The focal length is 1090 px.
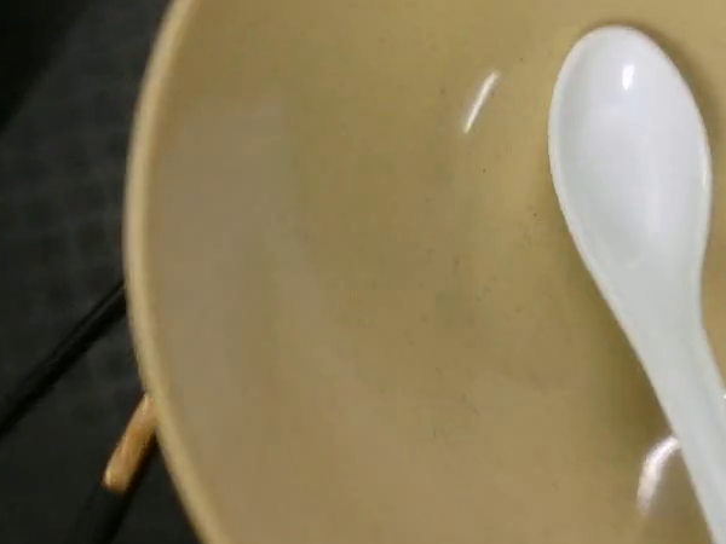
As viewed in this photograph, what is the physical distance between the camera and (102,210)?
0.291 m

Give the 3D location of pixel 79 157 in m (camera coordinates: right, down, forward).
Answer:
(-0.073, -0.030, 0.294)

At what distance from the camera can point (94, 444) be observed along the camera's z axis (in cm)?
27.8

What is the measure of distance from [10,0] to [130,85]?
0.038 m

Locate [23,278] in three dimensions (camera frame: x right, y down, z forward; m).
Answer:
(-0.084, 0.002, 0.286)

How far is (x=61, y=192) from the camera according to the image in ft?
0.955

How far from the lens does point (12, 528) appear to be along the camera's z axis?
273mm

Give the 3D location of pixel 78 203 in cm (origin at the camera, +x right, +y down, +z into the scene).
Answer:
(-7.3, -1.8, 29.1)

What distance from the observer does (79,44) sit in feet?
0.984

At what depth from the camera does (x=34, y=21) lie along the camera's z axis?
0.300 m

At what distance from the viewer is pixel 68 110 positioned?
0.296 meters

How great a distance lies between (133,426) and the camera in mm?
278

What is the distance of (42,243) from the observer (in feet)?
0.945
